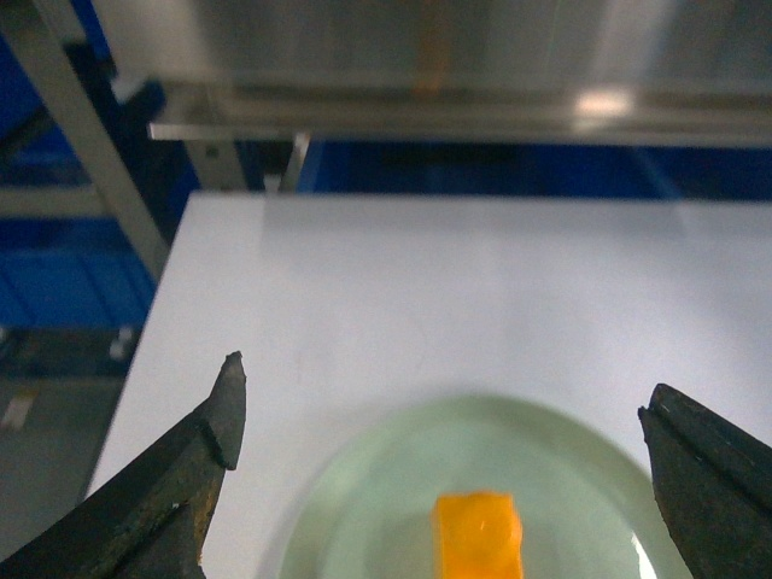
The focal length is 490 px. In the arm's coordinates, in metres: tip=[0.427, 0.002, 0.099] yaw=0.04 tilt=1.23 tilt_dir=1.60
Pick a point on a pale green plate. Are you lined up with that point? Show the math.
Pale green plate: at (375, 508)
Where the gripper would land if lowered straight down: (416, 563)
Error right in the image ≈ -0.018 m
Error up in the image ≈ 0.024 m
Image right, in the arm's axes = (cos(yaw), sin(yaw)) = (cos(0.04), sin(0.04)) = (0.999, 0.040)
Image up, in the arm's axes = (-sin(yaw), cos(yaw)) = (-0.040, 0.999)
Move = error right × image right + error up × image up = -0.018 × (0.999, 0.040) + 0.024 × (-0.040, 0.999) = (-0.019, 0.023) m
New position = tip + move = (0.427, 0.002) + (-0.019, 0.023) = (0.408, 0.025) m
Distance to move = √((-0.019)² + 0.023²) = 0.030 m
Lined up (within 0.02 m)? 0.030 ≥ 0.02, so no
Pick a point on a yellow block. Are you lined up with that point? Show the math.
Yellow block: at (479, 536)
Where the gripper would land if lowered straight down: (416, 563)
Error right in the image ≈ 0.022 m
Error up in the image ≈ -0.001 m
Image right, in the arm's axes = (cos(yaw), sin(yaw)) = (cos(0.04), sin(0.04)) = (0.999, 0.040)
Image up, in the arm's axes = (-sin(yaw), cos(yaw)) = (-0.040, 0.999)
Move = error right × image right + error up × image up = 0.022 × (0.999, 0.040) + (-0.001) × (-0.040, 0.999) = (0.022, 0.000) m
New position = tip + move = (0.427, 0.002) + (0.022, 0.000) = (0.449, 0.002) m
Distance to move = √(0.022² + 0.000²) = 0.022 m
Lined up (within 0.02 m)? 0.022 ≥ 0.02, so no
